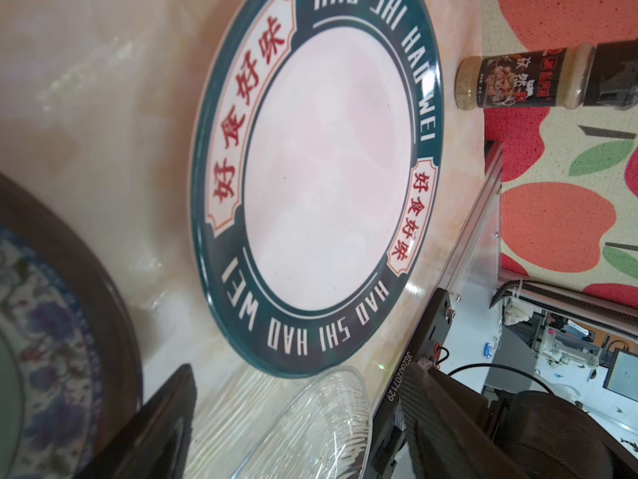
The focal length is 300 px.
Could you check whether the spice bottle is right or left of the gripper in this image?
right
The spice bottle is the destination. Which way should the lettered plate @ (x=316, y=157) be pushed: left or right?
right
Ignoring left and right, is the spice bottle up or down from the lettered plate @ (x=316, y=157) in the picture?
up
